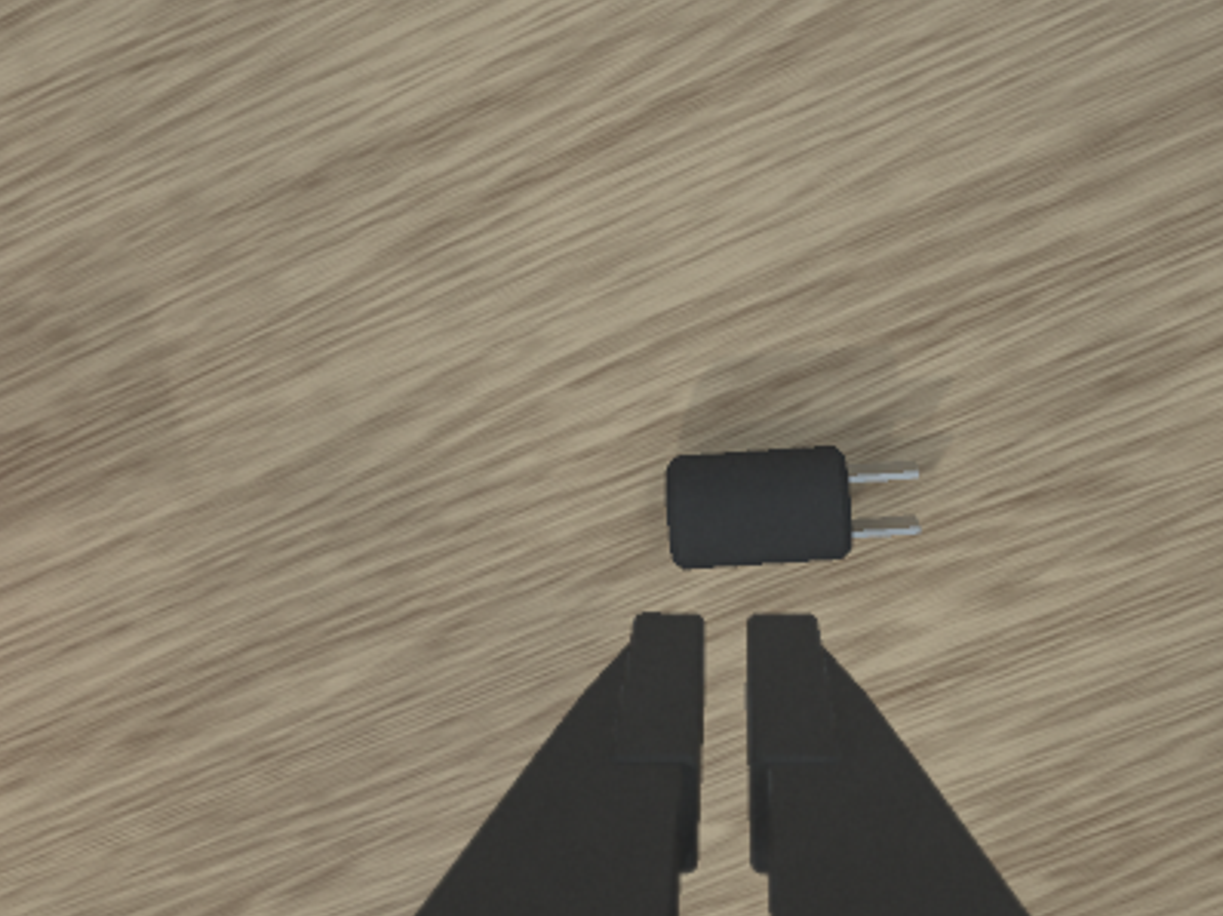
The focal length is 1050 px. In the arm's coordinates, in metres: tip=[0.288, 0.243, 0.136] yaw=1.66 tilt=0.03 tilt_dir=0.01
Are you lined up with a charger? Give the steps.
Charger: pixel (772, 505)
Going straight down, the gripper lands at: (728, 393)
Gap right in the picture: about 0.010 m
Gap up in the picture: about -0.017 m
Picture right, in the arm's axes = (cos(yaw), sin(yaw)) = (cos(1.66), sin(1.66)) = (-0.089, 0.996)
Picture up, in the arm's axes = (-sin(yaw), cos(yaw)) = (-0.996, -0.089)
Move = gap right * picture right + gap up * picture up = 0.010 * (-0.089, 0.996) + (-0.017) * (-0.996, -0.089) = (0.016, 0.011) m
New position = tip + move = (0.288, 0.243) + (0.016, 0.011) = (0.304, 0.254) m
Length of the move = sqrt(0.016^2 + 0.011^2) = 0.019 m
Lined up (within 0.02 m)? 0.019 < 0.02, so yes
